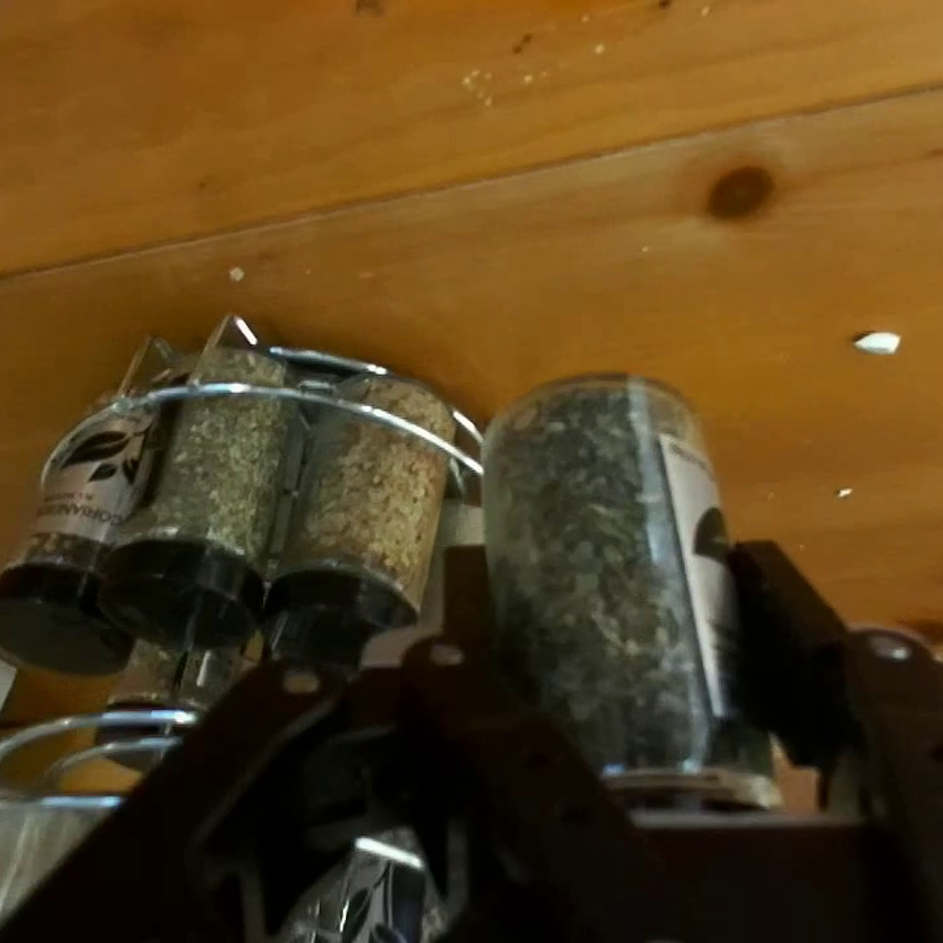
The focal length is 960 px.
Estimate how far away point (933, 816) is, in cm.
8.7
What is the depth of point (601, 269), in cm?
29.4
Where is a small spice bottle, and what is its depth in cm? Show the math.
Position in the image: (187, 561)
Opposite edges: (173, 648), (215, 397)
Size in pixels = √((215 - 173)² + (648 - 397)²) = 254 px
True size ≈ 7.5 cm
Distance from the camera = focal length · true size / size in pixels = 960 · 7.5 / 254 = 28.3 cm
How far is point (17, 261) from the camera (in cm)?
31.0
